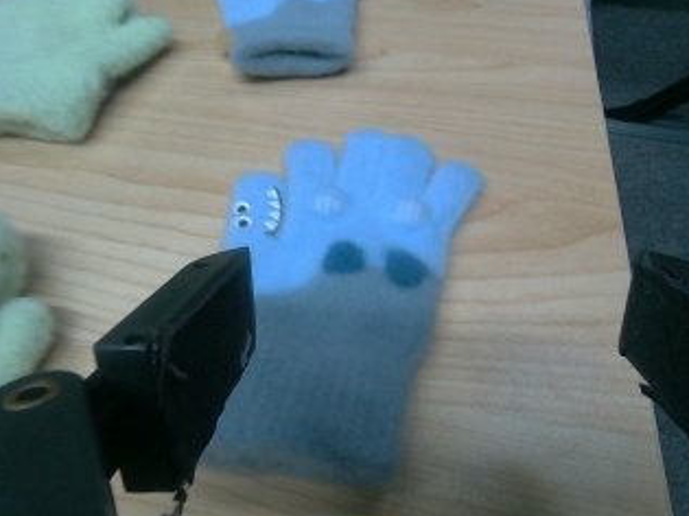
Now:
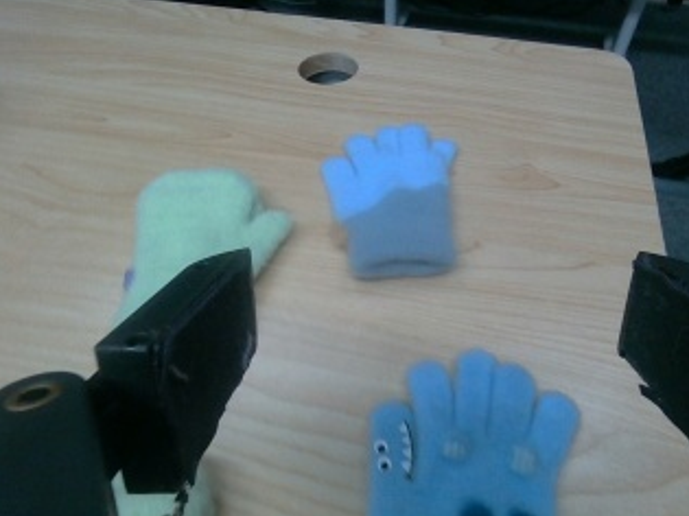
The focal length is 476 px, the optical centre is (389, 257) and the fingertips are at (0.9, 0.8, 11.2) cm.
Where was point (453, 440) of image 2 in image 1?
[329, 197]
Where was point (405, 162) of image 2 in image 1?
out of view
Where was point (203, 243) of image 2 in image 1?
[58, 38]
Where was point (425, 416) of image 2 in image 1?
[299, 181]
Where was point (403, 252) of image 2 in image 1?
[291, 38]
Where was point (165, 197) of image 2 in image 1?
[16, 3]
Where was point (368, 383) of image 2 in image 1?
[241, 166]
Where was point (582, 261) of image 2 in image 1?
[501, 62]
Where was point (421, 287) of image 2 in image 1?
[315, 87]
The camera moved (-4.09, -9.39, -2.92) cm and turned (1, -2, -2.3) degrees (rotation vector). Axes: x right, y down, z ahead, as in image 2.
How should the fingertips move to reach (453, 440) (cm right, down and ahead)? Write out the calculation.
Same point in image 1: (329, 197)
Lens distortion: small
With the camera's turn undone = (329, 197) rotated by (-1, 2, 2.3) degrees = (348, 204)
Disparity in y = 204 - 440 = -236 px
Pixels from centre = 204 - 257 = -53 px
Depth = (focal length · move down - pixels from centre · move ahead) / disparity = (476 · (-9.39) - (-53) · (-2.92)) / (-236) = (-4469.64 - 154.76) / (-236) = -4624.4 / (-236) = 19.6 cm
Right of the camera = (x - centre x) · depth / focal length = (453 - 389) · 19.6 / 476 = 2.6 cm
Down from the camera = (y - centre y) · depth / focal length = (440 - 257) · 19.6 / 476 = 7.5 cm
From the fingertips = (right, down, depth) - fingertips = (2.6, 7.5, 19.6) - (0.9, 0.8, 11.2) = (1.7, 6.7, 8.4) cm
Between the fingers? no
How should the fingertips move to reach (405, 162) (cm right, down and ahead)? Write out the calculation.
Same point in image 1: out of view, so can't triangulate
Depth by eye ≈ 30.1 cm
Right of the camera = (x - centre x) · depth / focal length = (405 - 389) · 30.1 / 476 = 1.0 cm
Down from the camera = (y - centre y) · depth / focal length = (162 - 257) · 30.1 / 476 = -6.0 cm
From the fingertips = (right, down, depth) - fingertips = (1.0, -6.0, 30.1) - (0.9, 0.8, 11.2) = (0.1, -6.8, 18.9) cm
Between the fingers? no
